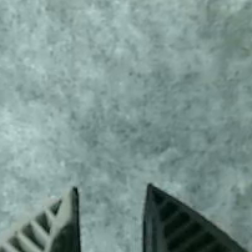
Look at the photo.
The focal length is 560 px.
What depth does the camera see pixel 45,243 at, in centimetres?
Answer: Roughly 10.7 centimetres from the viewpoint.
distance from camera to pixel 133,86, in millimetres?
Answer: 141 millimetres or so.
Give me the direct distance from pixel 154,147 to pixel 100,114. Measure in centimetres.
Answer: Around 1.6 centimetres, point to point.
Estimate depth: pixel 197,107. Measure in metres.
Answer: I'd estimate 0.140 metres.
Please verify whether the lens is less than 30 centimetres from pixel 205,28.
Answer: Yes.
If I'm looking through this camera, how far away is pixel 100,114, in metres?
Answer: About 0.142 metres.
